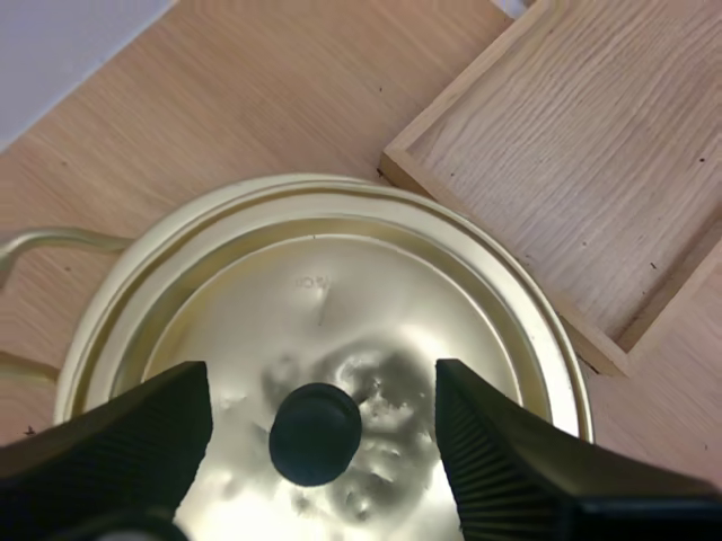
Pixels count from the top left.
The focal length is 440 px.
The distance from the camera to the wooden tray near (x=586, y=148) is 237 millimeters.
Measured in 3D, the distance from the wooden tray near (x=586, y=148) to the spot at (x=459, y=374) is 186 millimeters.
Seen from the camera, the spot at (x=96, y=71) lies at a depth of 233 millimeters.
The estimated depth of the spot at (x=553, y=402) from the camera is 148 millimeters.
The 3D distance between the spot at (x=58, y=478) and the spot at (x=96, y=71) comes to 238 millimeters.
